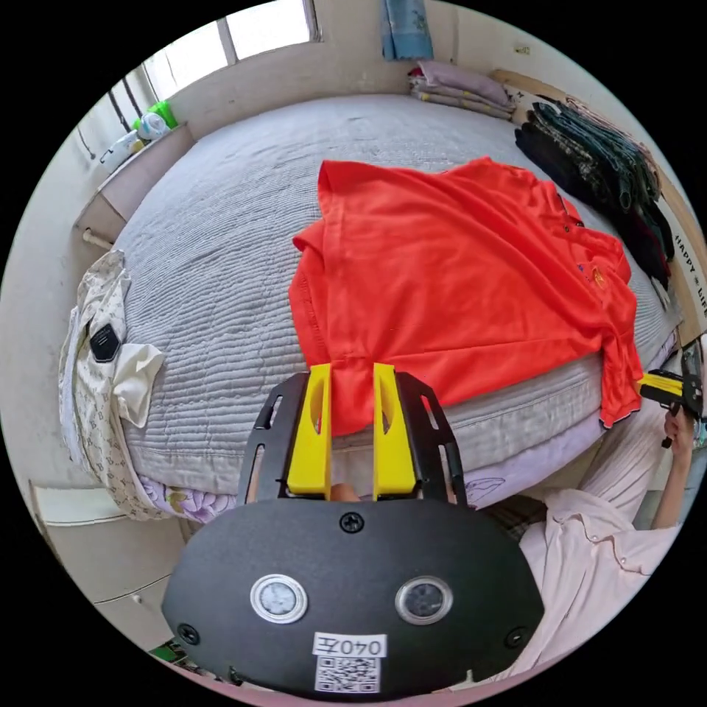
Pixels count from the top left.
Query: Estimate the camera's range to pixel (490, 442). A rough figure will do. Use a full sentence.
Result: The distance between the lens and pixel (490, 442) is 7 inches.
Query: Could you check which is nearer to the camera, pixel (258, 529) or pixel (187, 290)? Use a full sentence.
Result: In the depth comparison of pixel (258, 529) and pixel (187, 290), the closer one is pixel (258, 529).
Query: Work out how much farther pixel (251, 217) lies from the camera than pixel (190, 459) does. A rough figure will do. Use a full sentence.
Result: Relative to the camera, pixel (251, 217) is deeper than pixel (190, 459) by 4 inches.
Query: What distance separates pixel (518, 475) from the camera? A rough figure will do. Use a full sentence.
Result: Seen from the camera, pixel (518, 475) lies at a depth of 7 inches.
